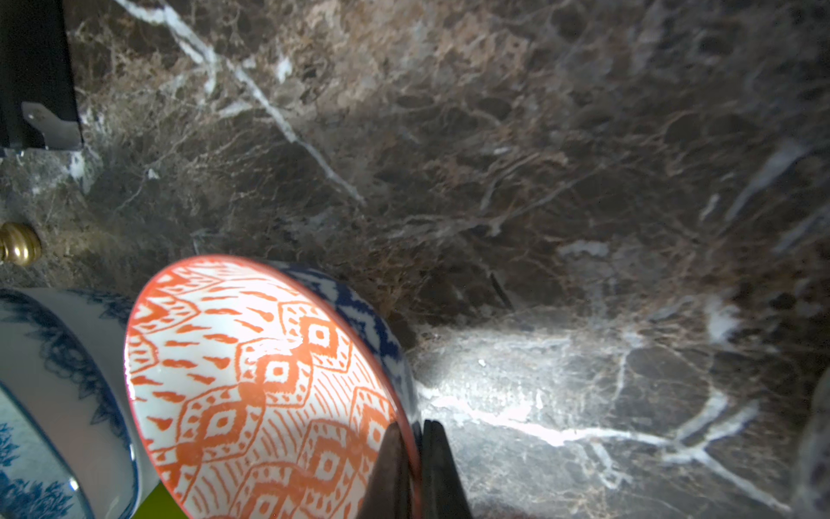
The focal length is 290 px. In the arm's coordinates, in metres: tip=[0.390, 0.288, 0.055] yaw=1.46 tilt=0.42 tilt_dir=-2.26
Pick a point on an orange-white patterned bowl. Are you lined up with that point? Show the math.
Orange-white patterned bowl: at (266, 404)
Spot straight below the gripper: (443, 367)
Offset right in the image ~ -0.079 m
Offset up in the image ~ -0.022 m
Image right, in the arm's axes = (cos(yaw), sin(yaw)) = (cos(1.46), sin(1.46)) = (0.111, 0.994)
Image up, in the arm's axes = (-sin(yaw), cos(yaw)) = (-0.994, 0.111)
Move = offset right * image right + offset up * image up = -0.079 * (0.111, 0.994) + (-0.022) * (-0.994, 0.111) = (0.013, -0.081) m
Target = tip + move = (0.390, 0.288) + (0.013, -0.081) = (0.403, 0.207) m
Length of the move = sqrt(0.013**2 + (-0.081)**2) = 0.082 m
Lined up (within 0.02 m)? 0.082 >= 0.02, so no
